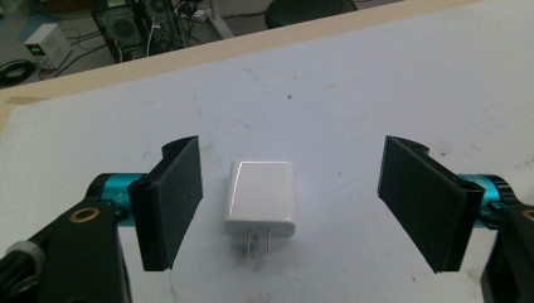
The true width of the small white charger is 4.5 cm.
